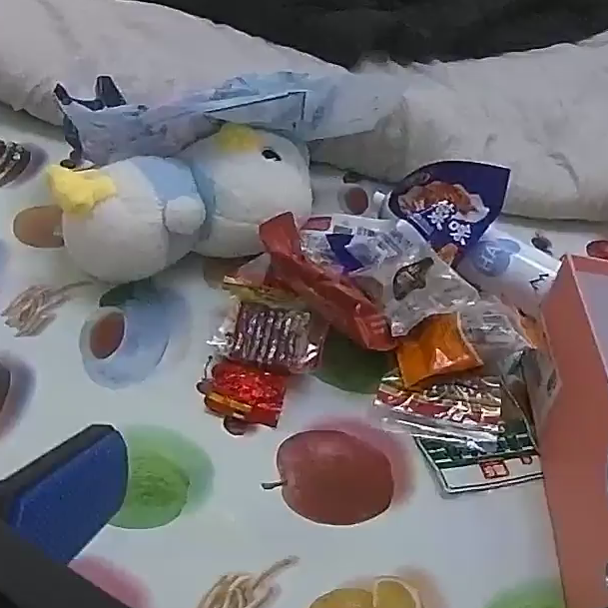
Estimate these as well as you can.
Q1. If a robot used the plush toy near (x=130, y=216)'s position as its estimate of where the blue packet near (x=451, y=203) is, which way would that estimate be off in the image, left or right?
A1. left

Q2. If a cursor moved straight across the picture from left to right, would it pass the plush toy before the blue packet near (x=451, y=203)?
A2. yes

